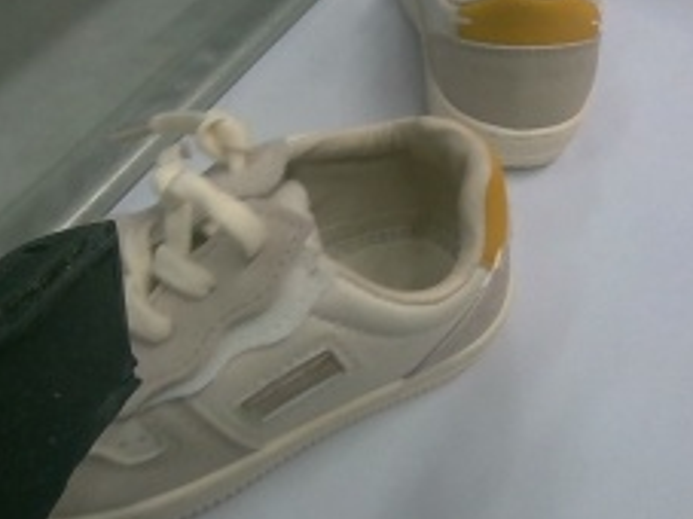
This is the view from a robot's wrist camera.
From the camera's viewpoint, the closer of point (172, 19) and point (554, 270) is point (554, 270).
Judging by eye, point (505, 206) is 15.9 centimeters from the camera.
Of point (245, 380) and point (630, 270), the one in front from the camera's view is point (245, 380).
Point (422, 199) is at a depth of 18.2 centimeters.
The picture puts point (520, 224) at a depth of 23.3 centimeters.
